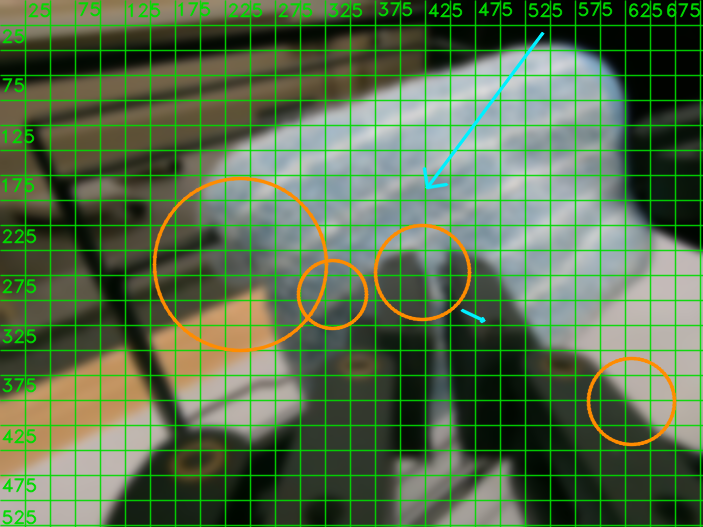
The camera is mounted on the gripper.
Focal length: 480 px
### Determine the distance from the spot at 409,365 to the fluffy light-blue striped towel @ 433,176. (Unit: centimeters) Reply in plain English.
Around 8.2 centimetres.

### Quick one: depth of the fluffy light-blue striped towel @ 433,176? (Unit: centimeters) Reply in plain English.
Approximately 14.5 centimetres.

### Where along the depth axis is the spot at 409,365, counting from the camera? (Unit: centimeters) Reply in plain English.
7.6 centimetres from the camera.

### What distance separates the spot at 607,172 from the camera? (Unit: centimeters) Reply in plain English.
I'd estimate 16.9 centimetres.

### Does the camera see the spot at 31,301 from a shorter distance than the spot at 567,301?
no

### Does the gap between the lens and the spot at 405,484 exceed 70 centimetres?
no

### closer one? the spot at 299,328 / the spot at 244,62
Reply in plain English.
The spot at 299,328 is in front.

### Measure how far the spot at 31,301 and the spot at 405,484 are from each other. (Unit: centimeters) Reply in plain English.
~141.0 centimetres

